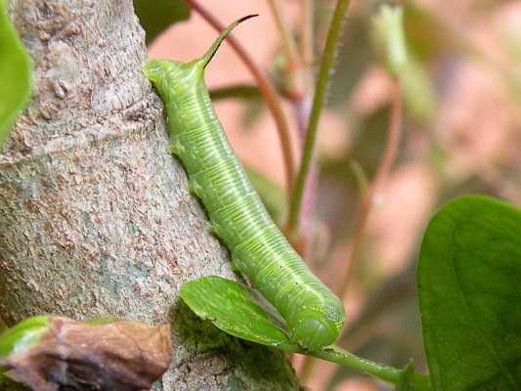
- Can you see whether the caterpillar body segment or point (85,195) is farther from the camera? Tell me briefly.
- The caterpillar body segment is farther.
- What distance is point (175,285) from the camera at? Tell me briefly.
- Roughly 17.0 cm from the viewpoint.
- Give the depth of the green leaf seen at (237,311) relative to the camera. Tell me briefly.
- It's about 17.0 cm away.
- Can you tell how far point (247,194) is from the camera? Tell me briefly.
- Depth: 18.8 cm.
- What's the range from the camera to point (209,151)? Tell me briefly.
- I'd say 18.2 cm.
- For the log: distance between point (209,151) and the caterpillar body segment seen at (239,205)? Tell me briefly.
- roughly 1.2 cm
- what is distance between the green leaf seen at (237,311) and point (85,195)
Tell me briefly.
- About 3.1 cm.
